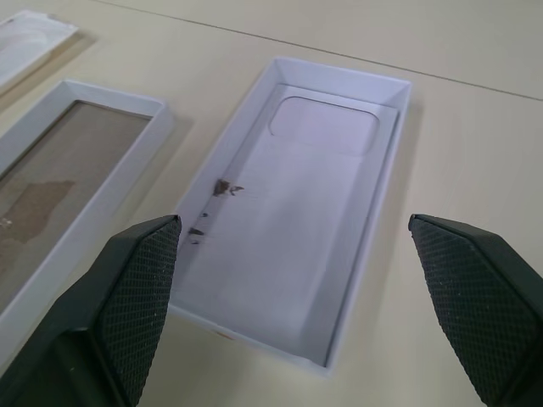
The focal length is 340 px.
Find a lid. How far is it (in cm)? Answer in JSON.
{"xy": [305, 230], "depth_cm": 20.8}
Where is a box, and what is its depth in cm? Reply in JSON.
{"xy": [68, 170], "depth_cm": 25.4}
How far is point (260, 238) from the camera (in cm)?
20.8
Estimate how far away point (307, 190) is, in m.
0.23
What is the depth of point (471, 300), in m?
0.07
